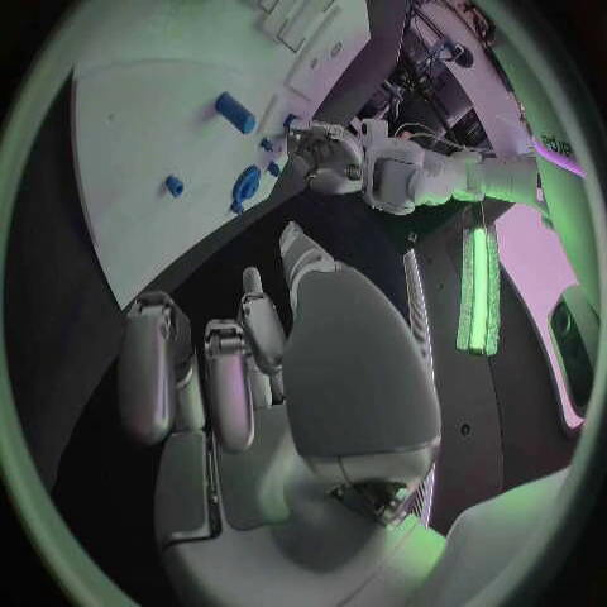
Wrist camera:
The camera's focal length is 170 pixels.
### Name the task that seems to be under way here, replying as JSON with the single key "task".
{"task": "handling small blue parts on a white tabletop with robot hands"}

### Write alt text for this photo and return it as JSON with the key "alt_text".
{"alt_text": "Fisheye view from a robot's wrist showing its grey fingers in the foreground, another robotic arm, and a pale table with scattered blue parts."}

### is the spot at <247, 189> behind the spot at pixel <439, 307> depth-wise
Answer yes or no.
no

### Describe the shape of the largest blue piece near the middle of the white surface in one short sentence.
It is a cylinder.

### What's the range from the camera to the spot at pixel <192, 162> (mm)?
approximately 127 millimetres

